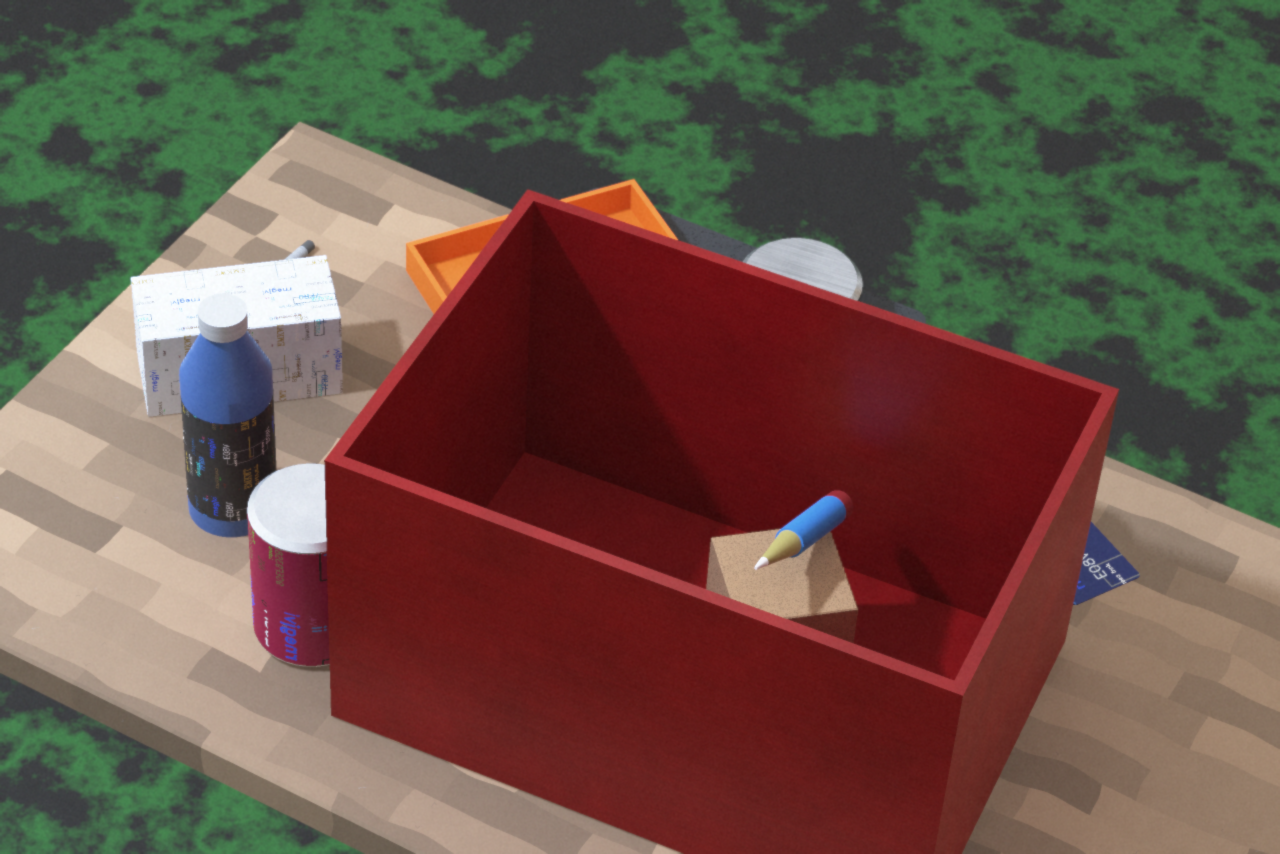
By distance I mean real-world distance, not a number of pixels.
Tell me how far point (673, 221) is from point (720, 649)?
59.4 cm

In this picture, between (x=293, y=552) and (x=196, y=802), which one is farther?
(x=196, y=802)

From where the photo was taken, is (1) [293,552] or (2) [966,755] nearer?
(2) [966,755]

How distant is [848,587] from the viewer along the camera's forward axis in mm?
1958

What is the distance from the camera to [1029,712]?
1.994m

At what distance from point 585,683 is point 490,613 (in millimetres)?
67

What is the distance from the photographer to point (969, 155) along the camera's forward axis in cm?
343.4

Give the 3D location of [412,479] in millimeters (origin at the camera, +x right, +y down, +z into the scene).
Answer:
(-135, 31, 1941)

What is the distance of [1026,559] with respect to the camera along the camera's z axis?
5.863ft

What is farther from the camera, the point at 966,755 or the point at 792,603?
the point at 792,603

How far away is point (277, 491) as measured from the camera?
6.396 ft

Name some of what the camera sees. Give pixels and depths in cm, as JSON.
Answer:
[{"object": "box", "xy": [276, 322], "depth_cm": 211.2}]

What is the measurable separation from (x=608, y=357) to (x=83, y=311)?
1.273 meters

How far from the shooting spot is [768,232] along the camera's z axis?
3331 millimetres

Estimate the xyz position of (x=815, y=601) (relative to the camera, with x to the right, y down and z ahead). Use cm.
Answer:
(10.5, 10.4, 194.9)

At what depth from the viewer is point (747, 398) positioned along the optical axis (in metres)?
2.011

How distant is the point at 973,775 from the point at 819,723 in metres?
0.123

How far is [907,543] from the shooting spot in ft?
6.672
